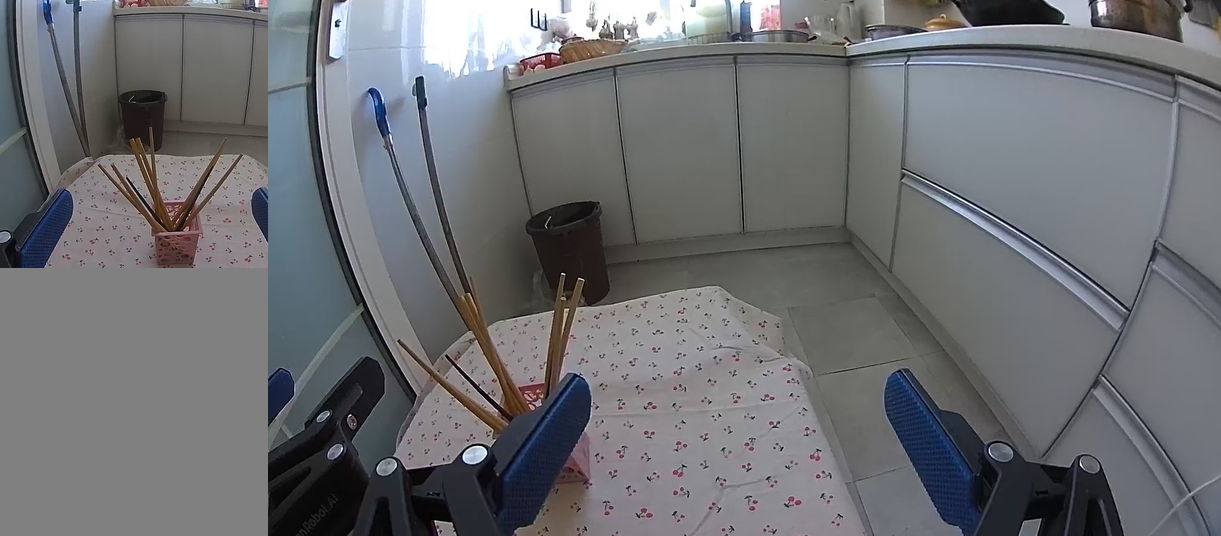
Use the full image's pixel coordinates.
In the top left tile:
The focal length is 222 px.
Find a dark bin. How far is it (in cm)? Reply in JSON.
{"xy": [143, 118], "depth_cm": 109.3}
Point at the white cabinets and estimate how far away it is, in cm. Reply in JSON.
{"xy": [217, 68], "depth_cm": 120.7}
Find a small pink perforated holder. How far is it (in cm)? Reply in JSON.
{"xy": [178, 236], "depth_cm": 30.9}
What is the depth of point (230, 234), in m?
0.40
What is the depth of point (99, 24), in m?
0.99
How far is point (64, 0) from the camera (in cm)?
66.0
